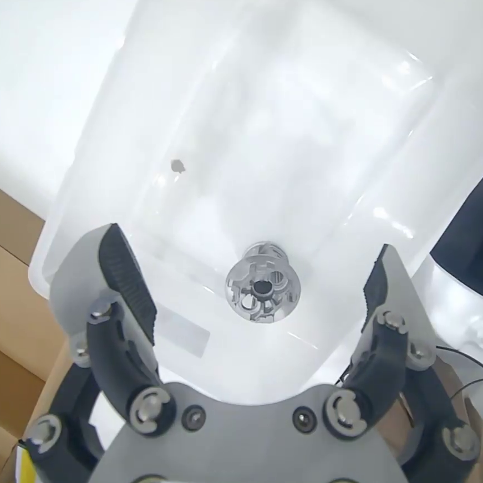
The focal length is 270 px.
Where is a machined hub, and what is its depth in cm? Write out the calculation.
Location: (261, 284)
Endpoints: (237, 313), (288, 261)
Apparent span = √((288 − 237)² + (313 − 261)²) = 73 px
Real span ≈ 5.1 cm
Depth = focal length × real span ÷ apparent span = 270 × 5.1 ÷ 73 = 18.9 cm
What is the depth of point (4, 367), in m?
0.308
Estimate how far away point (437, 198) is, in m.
0.214
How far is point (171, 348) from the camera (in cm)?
28.4
